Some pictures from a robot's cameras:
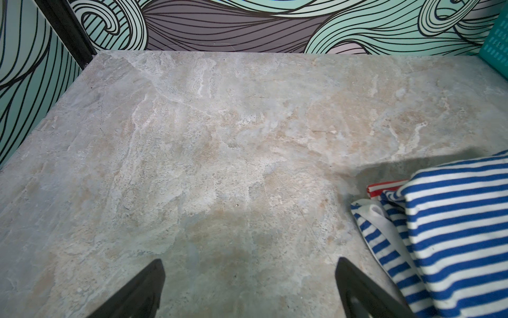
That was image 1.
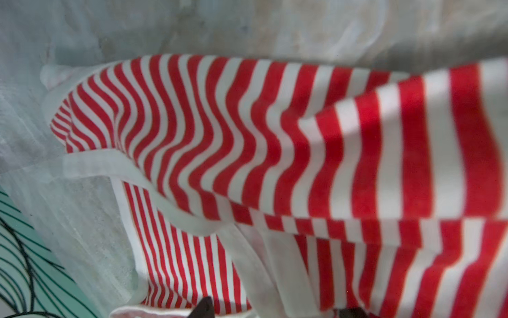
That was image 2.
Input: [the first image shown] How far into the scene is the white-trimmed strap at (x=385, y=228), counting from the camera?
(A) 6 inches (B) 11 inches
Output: A
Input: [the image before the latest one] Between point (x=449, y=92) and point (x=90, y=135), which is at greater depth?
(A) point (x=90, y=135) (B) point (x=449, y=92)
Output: B
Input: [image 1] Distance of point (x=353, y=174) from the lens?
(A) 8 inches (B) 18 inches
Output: A
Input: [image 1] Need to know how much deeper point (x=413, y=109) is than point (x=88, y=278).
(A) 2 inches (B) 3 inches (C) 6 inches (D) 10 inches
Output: C
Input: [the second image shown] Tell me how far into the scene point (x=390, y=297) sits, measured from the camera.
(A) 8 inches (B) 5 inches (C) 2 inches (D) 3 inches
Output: D
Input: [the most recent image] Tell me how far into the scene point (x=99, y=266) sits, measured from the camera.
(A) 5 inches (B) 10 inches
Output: B
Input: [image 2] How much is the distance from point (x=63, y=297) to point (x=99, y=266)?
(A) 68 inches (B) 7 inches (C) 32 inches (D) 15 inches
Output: B
